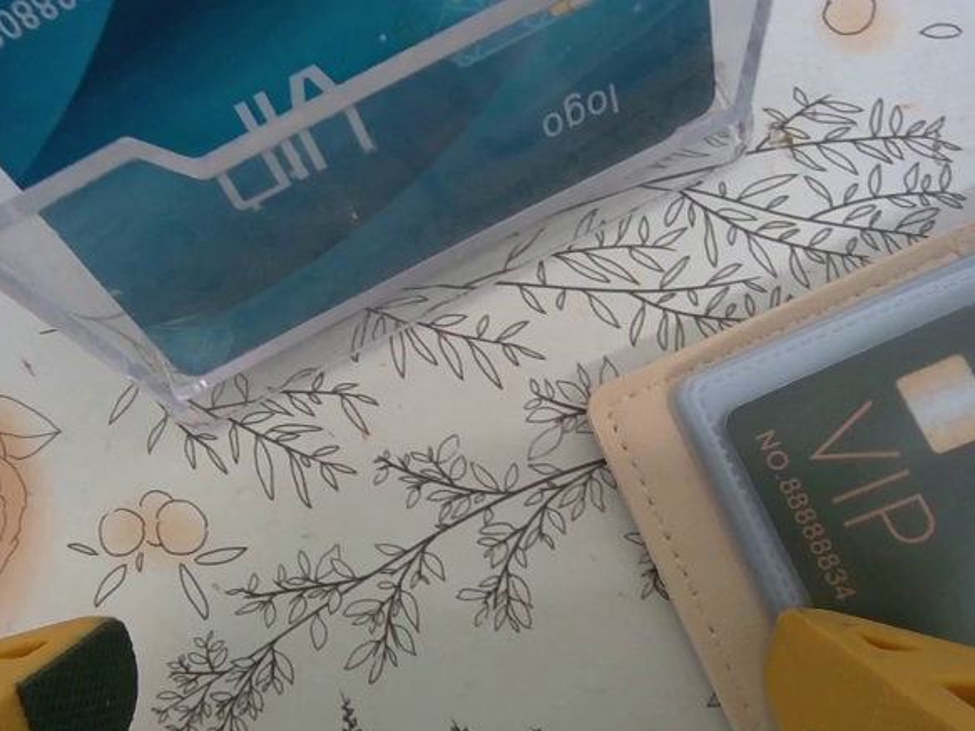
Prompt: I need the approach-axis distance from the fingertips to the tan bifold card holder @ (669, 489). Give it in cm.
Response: 2

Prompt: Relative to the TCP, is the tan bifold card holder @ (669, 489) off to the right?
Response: yes

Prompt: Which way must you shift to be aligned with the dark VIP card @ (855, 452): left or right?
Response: right

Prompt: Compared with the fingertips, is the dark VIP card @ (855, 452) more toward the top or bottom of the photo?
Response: top

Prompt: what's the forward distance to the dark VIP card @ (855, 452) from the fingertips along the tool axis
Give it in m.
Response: 0.01

